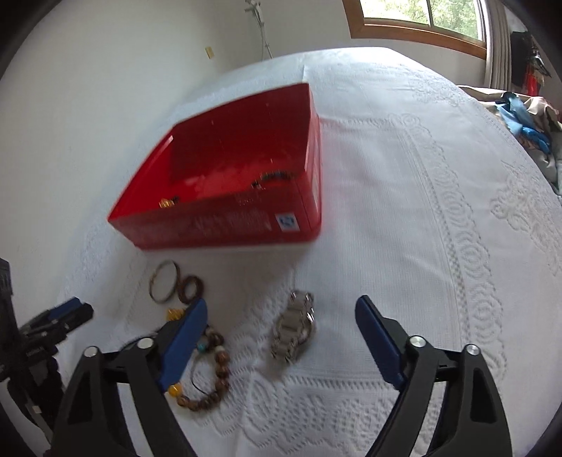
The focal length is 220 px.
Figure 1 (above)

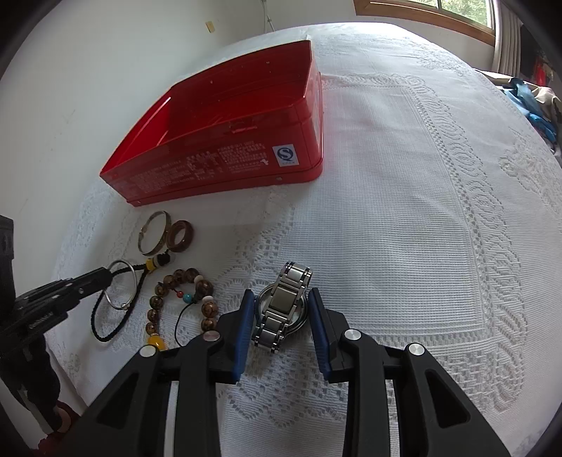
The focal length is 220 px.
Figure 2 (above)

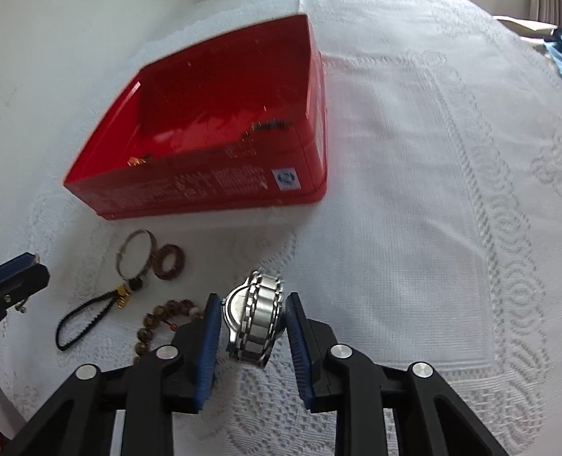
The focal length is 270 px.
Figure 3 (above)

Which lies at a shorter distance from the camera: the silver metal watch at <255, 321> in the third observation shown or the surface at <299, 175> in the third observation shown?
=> Out of the silver metal watch at <255, 321> in the third observation shown and the surface at <299, 175> in the third observation shown, closest to the camera is the silver metal watch at <255, 321> in the third observation shown.
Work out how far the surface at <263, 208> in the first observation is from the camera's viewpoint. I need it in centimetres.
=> Looking through the camera, the surface at <263, 208> in the first observation is about 15.5 centimetres away.
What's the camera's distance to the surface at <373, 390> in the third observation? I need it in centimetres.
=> Relative to the camera, the surface at <373, 390> in the third observation sits at a depth of 6.0 centimetres.
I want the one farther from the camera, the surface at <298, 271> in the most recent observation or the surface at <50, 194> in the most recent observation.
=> Between the surface at <298, 271> in the most recent observation and the surface at <50, 194> in the most recent observation, the more distant from the lens is the surface at <50, 194> in the most recent observation.
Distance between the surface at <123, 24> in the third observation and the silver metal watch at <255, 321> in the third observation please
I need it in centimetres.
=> From the surface at <123, 24> in the third observation to the silver metal watch at <255, 321> in the third observation it is 107.1 centimetres.
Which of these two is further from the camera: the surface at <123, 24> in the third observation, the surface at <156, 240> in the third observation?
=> Between the surface at <123, 24> in the third observation and the surface at <156, 240> in the third observation, the greater distance from the camera belongs to the surface at <123, 24> in the third observation.
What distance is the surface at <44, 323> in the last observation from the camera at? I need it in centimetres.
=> The z-distance from the camera to the surface at <44, 323> in the last observation is 21.8 centimetres.
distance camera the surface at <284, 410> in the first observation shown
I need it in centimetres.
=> The surface at <284, 410> in the first observation shown has a depth from the camera of 11.5 centimetres.
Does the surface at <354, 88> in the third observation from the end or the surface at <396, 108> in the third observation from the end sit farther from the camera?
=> Of the surface at <354, 88> in the third observation from the end and the surface at <396, 108> in the third observation from the end, the one with the larger depth is the surface at <354, 88> in the third observation from the end.
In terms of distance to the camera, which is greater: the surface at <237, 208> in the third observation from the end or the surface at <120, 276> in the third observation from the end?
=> Of the surface at <237, 208> in the third observation from the end and the surface at <120, 276> in the third observation from the end, the more distant from the viewpoint is the surface at <120, 276> in the third observation from the end.
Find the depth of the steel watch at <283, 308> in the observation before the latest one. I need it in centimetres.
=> The distance between the lens and the steel watch at <283, 308> in the observation before the latest one is 11.0 centimetres.
